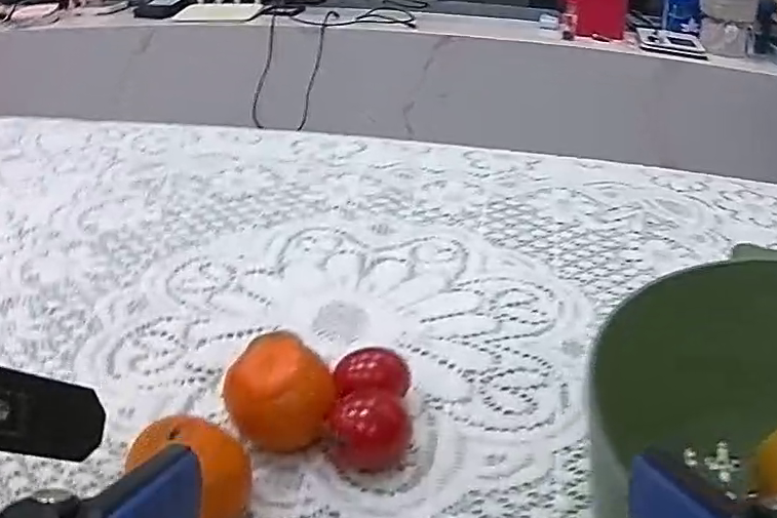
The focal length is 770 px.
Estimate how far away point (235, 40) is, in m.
1.627
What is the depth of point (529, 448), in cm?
30.3
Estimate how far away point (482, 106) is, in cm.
162.1
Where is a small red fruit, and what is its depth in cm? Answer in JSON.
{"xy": [368, 425], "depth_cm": 27.8}
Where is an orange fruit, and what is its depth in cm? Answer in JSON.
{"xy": [277, 388], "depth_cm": 28.0}
